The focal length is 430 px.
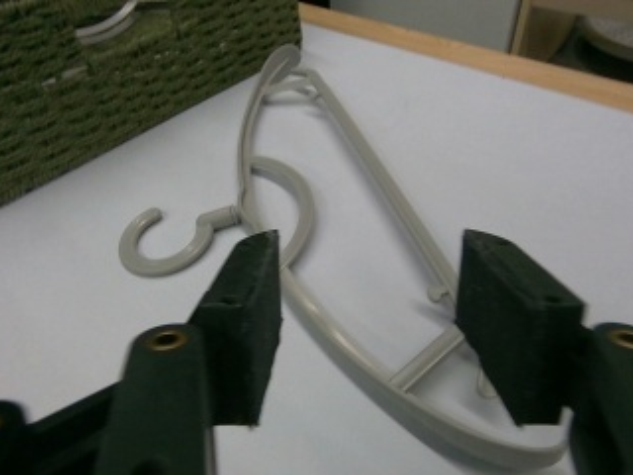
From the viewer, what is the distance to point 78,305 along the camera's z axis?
267mm

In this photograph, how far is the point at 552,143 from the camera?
1.081 feet

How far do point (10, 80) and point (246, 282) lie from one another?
0.323 meters

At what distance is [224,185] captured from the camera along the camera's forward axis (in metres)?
0.334

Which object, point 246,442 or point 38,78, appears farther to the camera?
point 38,78

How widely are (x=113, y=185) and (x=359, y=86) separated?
24.0 centimetres

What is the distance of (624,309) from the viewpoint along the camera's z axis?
22.7 cm

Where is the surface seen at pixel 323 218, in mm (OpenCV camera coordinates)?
(5, -13, 298)

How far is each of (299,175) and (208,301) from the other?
0.836 ft

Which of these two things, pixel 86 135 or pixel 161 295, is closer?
pixel 161 295

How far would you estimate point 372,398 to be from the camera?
20.9cm

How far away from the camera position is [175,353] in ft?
0.219

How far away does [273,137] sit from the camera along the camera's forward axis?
37.3 cm

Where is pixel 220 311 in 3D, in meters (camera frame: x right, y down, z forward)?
(-0.016, 0.013, 0.073)

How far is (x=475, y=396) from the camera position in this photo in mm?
204

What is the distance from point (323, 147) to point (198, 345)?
302 millimetres
